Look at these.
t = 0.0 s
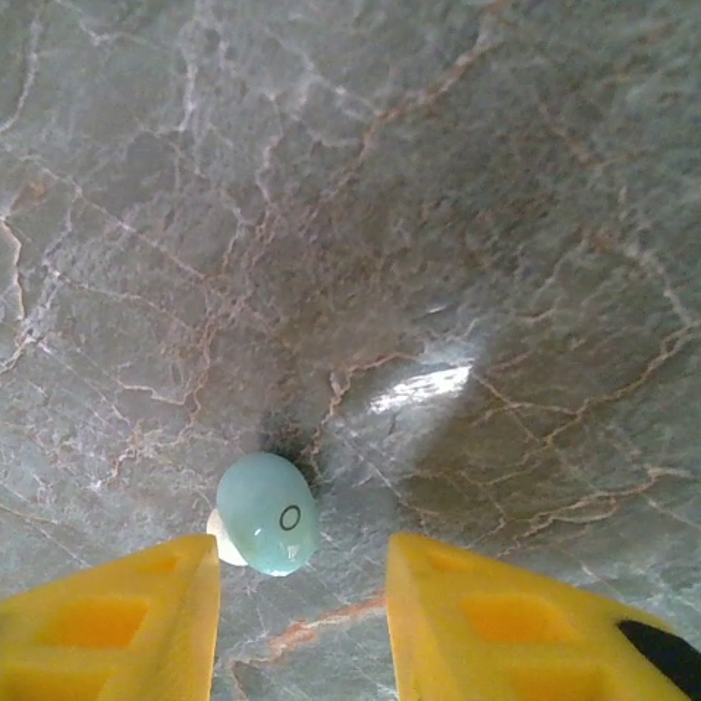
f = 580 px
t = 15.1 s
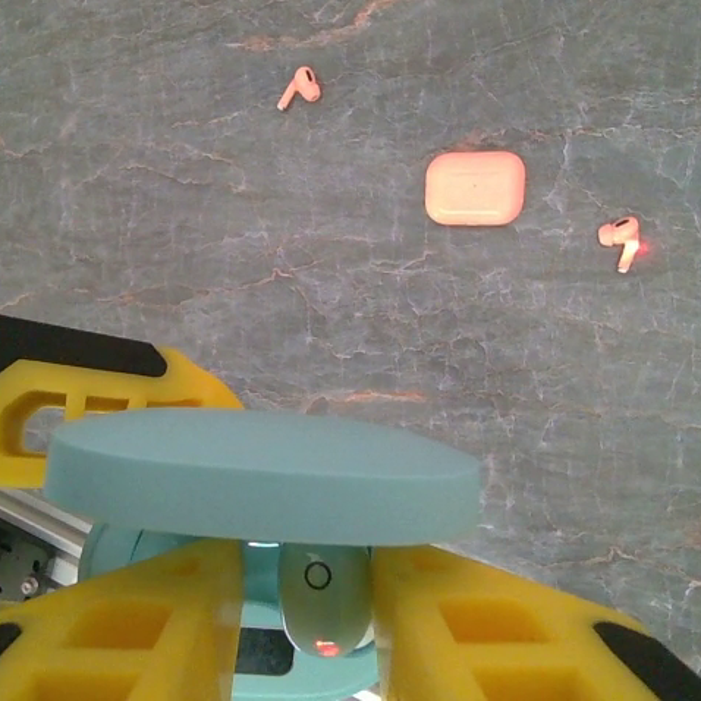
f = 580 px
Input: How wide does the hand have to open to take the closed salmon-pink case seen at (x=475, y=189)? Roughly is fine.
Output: About 6 cm.
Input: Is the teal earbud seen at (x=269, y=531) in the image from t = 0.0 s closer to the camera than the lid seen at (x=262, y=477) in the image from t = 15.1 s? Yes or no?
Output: No.
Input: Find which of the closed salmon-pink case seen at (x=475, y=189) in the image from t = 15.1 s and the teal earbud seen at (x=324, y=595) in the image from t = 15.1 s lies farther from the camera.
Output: The closed salmon-pink case.
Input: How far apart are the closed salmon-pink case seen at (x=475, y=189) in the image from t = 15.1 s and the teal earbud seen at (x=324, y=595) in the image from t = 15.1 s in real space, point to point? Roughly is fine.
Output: About 32 cm.
